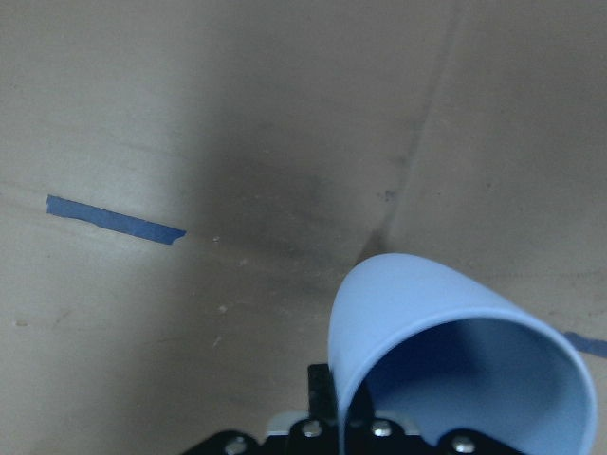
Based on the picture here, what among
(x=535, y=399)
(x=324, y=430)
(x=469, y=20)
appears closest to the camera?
(x=324, y=430)

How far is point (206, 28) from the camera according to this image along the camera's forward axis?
0.216 meters

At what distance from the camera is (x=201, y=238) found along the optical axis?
0.240 m

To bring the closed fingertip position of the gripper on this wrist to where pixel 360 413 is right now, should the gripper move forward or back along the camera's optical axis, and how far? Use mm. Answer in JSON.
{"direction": "back", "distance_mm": 37}

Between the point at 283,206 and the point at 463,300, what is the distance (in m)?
0.116

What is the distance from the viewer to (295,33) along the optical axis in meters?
0.217

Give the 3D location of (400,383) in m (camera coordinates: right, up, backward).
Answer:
(0.044, -0.075, -0.209)

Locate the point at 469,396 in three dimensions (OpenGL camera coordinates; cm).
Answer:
(6.8, -7.2, -18.6)

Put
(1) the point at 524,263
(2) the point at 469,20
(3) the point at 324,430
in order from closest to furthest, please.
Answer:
(3) the point at 324,430, (2) the point at 469,20, (1) the point at 524,263

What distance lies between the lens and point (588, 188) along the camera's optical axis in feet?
0.772

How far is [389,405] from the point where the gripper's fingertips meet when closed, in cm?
4.9

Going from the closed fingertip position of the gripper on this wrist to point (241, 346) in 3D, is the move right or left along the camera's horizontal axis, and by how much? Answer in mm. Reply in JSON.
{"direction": "left", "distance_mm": 50}

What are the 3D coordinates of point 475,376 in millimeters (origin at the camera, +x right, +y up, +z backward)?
(72, -64, -188)

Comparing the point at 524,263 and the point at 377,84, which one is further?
the point at 524,263

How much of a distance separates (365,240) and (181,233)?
10.0 cm

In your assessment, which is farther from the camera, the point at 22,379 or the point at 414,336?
the point at 22,379

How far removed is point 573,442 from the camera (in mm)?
142

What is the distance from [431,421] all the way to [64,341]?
0.205 meters

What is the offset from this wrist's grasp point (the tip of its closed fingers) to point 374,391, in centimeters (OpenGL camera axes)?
(1.9, -1.8, -4.4)

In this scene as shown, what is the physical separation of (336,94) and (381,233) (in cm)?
7.8

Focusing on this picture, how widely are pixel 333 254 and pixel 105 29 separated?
16.2 centimetres

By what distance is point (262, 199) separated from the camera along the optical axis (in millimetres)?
235

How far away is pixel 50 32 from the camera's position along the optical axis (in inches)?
8.48

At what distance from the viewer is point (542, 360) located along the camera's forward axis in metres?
0.161

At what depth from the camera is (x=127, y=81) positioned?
22.1 centimetres

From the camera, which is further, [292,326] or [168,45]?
[292,326]

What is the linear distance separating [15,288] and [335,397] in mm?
205
